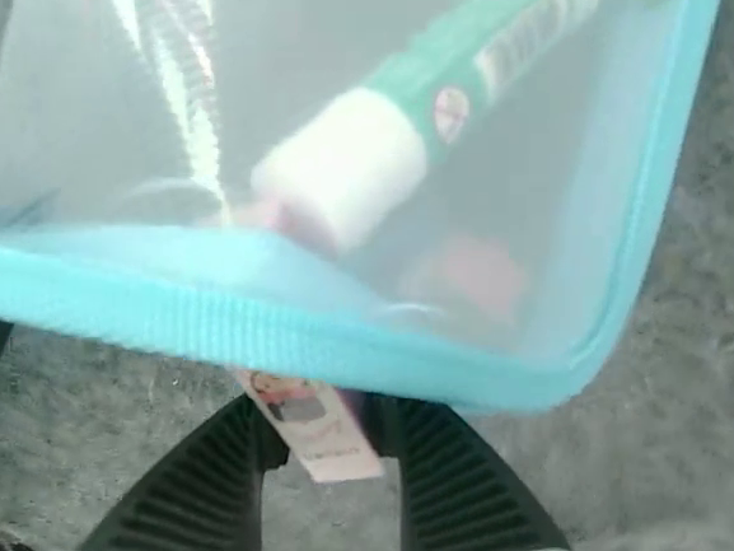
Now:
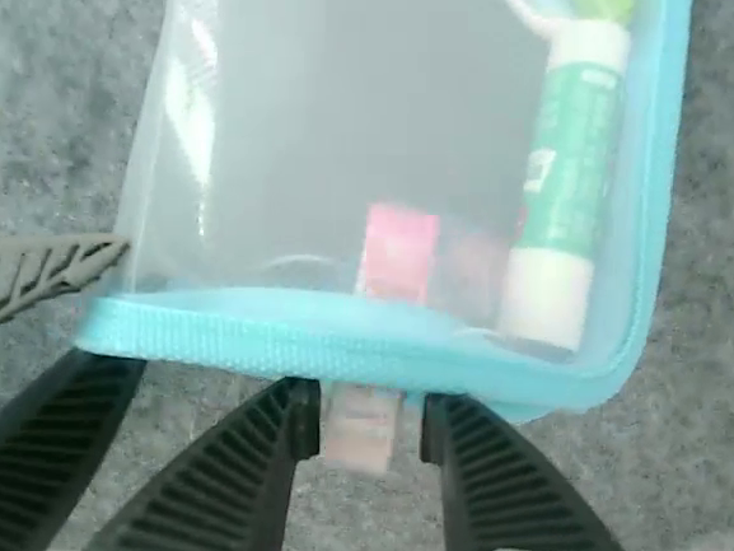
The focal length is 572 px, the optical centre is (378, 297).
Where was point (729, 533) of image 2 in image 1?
[686, 522]
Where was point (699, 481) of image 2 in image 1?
[664, 471]
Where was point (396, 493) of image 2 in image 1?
hidden
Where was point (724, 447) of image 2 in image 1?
[693, 441]
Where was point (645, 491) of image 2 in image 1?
[608, 478]
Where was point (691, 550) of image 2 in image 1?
[647, 534]
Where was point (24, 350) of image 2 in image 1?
out of view
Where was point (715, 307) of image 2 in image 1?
[706, 304]
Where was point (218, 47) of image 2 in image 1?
out of view
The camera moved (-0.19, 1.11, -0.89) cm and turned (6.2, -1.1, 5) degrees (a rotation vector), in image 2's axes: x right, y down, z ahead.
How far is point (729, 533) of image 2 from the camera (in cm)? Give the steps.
In image 1: (686, 522)
Lens distortion: small
Corrected for the turn = (686, 522) rotated by (-6.2, 1.1, -5) degrees = (738, 569)
Parallax in y = 569 - 533 = 36 px
Pixels from centre = 569 - 297 = 272 px
Depth = (focal length * move down - pixels from centre * move ahead) / parallax = (572 * 1.11 - 272 * (-0.89)) / 36 = (634.92 - (-242.08)) / 36 = 877 / 36 = 24.4 cm
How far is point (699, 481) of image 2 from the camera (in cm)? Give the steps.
In image 1: (664, 471)
Lens distortion: small
Corrected for the turn = (664, 471) rotated by (-6.2, 1.1, -5) degrees = (707, 515)
Parallax in y = 515 - 481 = 34 px
Pixels from centre = 515 - 297 = 218 px
Depth = (focal length * move down - pixels from centre * move ahead) / parallax = (572 * 1.11 - 218 * (-0.89)) / 34 = (634.92 - (-194.02)) / 34 = 828.94 / 34 = 24.4 cm
